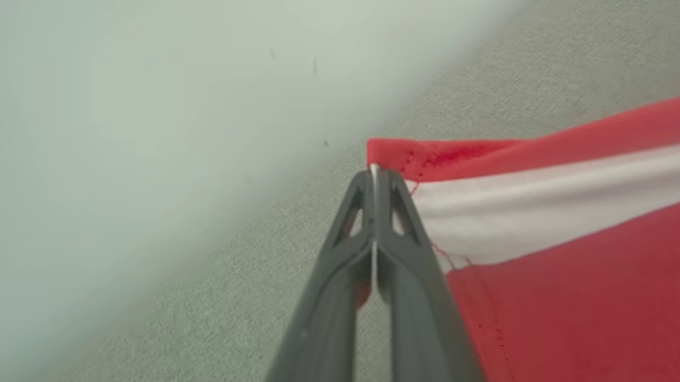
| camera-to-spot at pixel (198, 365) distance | 23.3 cm |
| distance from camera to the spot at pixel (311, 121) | 49.9 cm |
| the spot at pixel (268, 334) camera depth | 22.9 cm |
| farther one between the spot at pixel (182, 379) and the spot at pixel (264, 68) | The spot at pixel (264, 68) |
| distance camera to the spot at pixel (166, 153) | 43.0 cm |
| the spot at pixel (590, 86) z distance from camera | 27.4 cm |
